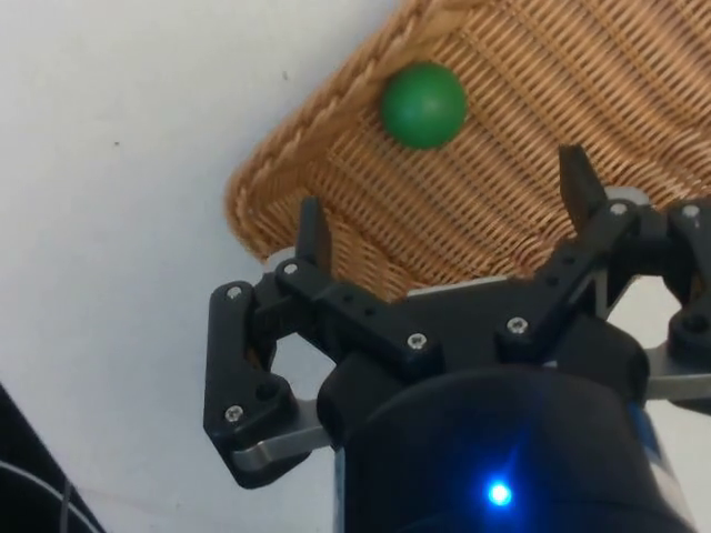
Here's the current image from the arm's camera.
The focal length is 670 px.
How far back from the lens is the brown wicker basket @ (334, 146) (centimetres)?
Close to 38.9cm.
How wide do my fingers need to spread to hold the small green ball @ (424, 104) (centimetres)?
It measures about 4.4cm.
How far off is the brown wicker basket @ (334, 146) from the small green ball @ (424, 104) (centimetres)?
approx 7.6cm
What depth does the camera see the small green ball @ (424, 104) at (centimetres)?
Depth: 33.0cm.
